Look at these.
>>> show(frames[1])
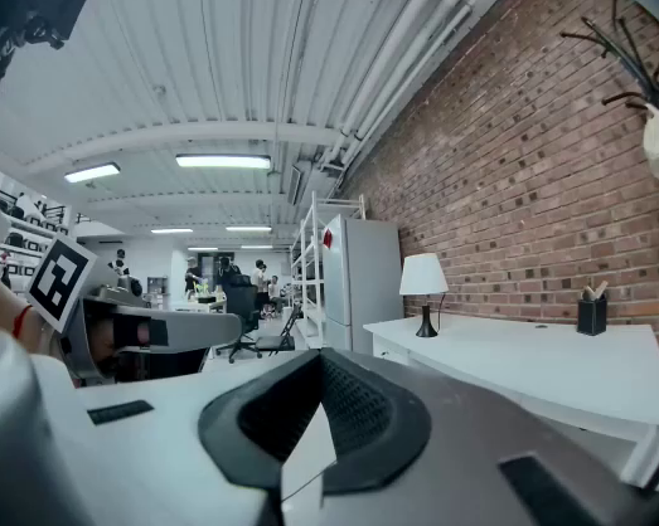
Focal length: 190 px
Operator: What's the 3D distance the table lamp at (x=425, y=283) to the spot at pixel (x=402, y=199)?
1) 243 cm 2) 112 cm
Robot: 2
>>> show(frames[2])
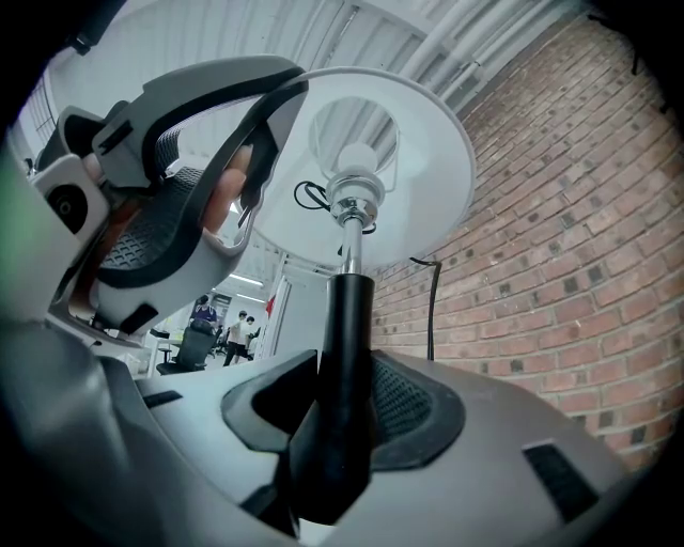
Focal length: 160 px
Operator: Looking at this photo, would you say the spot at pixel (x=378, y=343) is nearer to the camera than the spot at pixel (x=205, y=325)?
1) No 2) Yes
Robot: 2
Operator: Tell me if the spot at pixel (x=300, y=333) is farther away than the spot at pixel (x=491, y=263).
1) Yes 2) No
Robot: 1
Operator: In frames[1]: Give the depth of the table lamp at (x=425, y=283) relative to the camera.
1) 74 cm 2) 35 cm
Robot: 1
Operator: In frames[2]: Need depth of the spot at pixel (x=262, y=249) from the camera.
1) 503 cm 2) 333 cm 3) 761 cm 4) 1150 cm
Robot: 2
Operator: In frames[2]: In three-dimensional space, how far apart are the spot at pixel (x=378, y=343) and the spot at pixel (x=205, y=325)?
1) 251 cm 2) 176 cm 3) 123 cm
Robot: 1
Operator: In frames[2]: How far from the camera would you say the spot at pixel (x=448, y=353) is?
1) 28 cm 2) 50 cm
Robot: 2
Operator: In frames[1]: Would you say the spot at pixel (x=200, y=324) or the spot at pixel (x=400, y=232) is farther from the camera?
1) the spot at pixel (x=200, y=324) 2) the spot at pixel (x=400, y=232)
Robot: 2
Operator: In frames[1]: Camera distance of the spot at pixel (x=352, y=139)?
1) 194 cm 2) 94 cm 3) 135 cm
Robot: 1
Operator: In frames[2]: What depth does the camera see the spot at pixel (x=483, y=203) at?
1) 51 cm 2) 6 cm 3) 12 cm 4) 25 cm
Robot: 1
